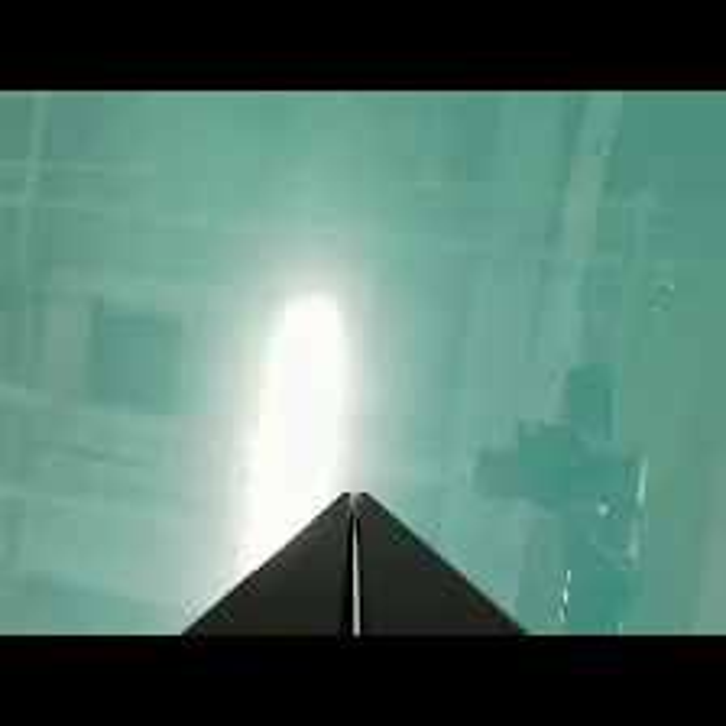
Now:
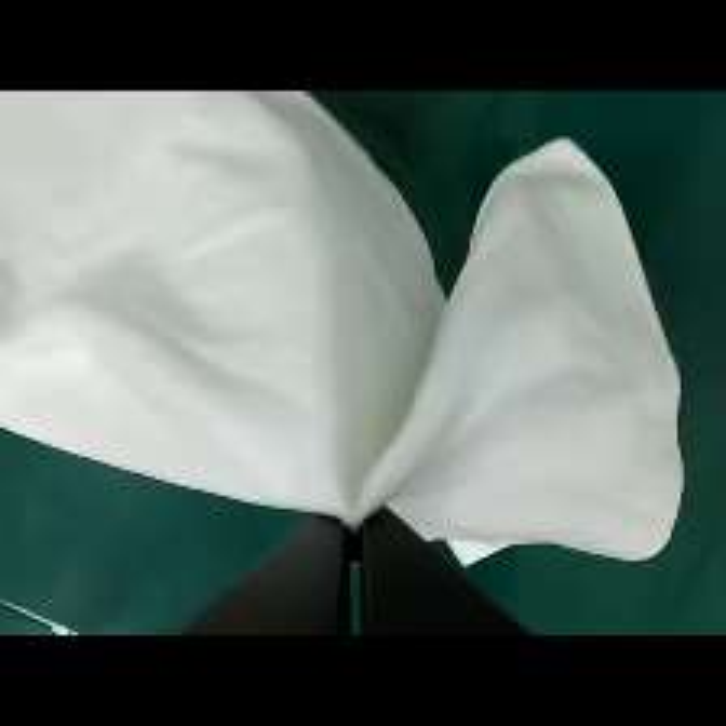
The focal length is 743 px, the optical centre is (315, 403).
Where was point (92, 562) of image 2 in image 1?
out of view
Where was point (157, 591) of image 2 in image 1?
out of view
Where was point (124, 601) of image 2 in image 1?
out of view
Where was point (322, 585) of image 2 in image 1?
on the gripper
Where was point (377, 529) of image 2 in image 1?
on the gripper
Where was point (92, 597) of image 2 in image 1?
out of view
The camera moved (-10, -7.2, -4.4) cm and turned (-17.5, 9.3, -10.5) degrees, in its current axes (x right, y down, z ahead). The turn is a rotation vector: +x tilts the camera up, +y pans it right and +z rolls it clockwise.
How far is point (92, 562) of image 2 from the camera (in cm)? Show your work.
Same point in image 1: out of view, so can't triangulate
Depth ≈ 51.3 cm
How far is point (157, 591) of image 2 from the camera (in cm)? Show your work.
Same point in image 1: out of view, so can't triangulate
Depth ≈ 50.9 cm
